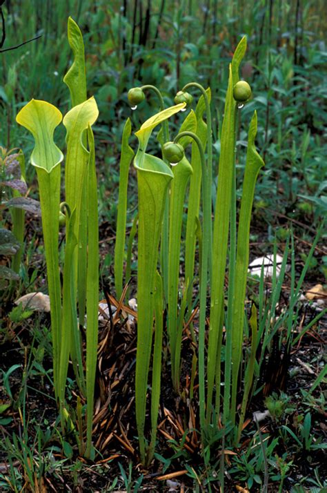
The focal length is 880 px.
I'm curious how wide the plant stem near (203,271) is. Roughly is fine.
About 7 mm.
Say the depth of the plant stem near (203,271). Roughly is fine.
Its depth is about 994 mm.
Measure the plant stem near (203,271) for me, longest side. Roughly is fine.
Somewhere around 338 mm.
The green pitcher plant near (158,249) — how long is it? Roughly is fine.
About 520 mm.
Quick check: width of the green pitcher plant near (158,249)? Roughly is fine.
237 mm or so.
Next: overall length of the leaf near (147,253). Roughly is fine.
I'd guess 376 mm.
